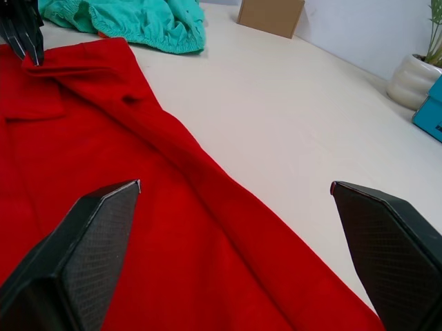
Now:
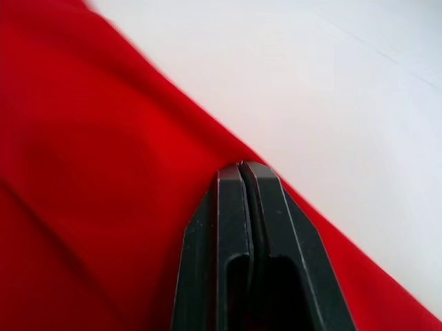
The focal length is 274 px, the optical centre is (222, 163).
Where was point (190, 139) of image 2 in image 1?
[205, 166]
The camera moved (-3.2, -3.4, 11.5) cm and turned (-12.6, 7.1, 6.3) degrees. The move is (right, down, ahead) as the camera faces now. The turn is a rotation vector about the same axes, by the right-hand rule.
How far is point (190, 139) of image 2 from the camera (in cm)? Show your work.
In image 1: (205, 166)
Lens distortion: small
Without the rotation = (205, 166) rotated by (12.6, -7.1, -6.3) degrees = (167, 108)
Shift in y = 108 - 139 = -31 px
Pixels from centre = 108 - 163 = -55 px
Depth = (focal length × move down - pixels from centre × move ahead) / shift = (274 × (-3.4) - (-55) × 11.5) / (-31) = (-931.6 - (-632.5)) / (-31) = -299.1 / (-31) = 9.6 cm
